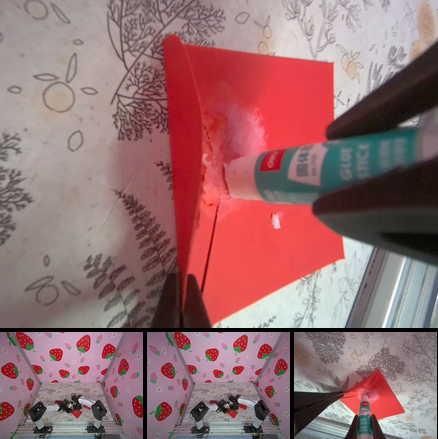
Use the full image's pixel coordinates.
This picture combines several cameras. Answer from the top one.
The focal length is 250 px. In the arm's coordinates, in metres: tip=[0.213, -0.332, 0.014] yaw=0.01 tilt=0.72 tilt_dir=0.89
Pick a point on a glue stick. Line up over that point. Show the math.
Glue stick: at (304, 167)
Going straight down, the gripper lands at: (183, 278)
Offset right in the image ≈ 0.014 m
Offset up in the image ≈ 0.041 m
Image right, in the arm's axes = (cos(yaw), sin(yaw)) = (cos(0.01), sin(0.01)) = (1.000, 0.010)
Image up, in the arm's axes = (-sin(yaw), cos(yaw)) = (-0.010, 1.000)
Move = offset right × image right + offset up × image up = 0.014 × (1.000, 0.010) + 0.041 × (-0.010, 1.000) = (0.014, 0.041) m
Goal = tip + move = (0.213, -0.332) + (0.014, 0.041) = (0.227, -0.291) m
Distance to move = √(0.014² + 0.041²) = 0.043 m
Lined up before moving (within 0.02 m)? 0.043 ≥ 0.02, so no
